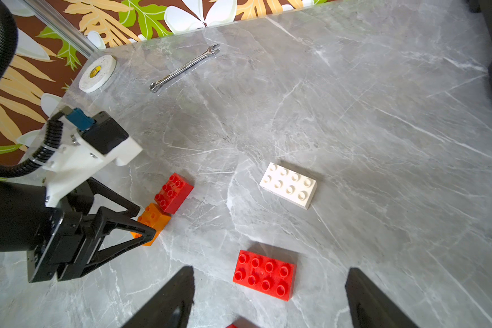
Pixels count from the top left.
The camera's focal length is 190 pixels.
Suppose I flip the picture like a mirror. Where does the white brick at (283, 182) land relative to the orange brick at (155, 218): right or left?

Left.

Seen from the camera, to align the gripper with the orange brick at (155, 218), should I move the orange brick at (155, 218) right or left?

Right.

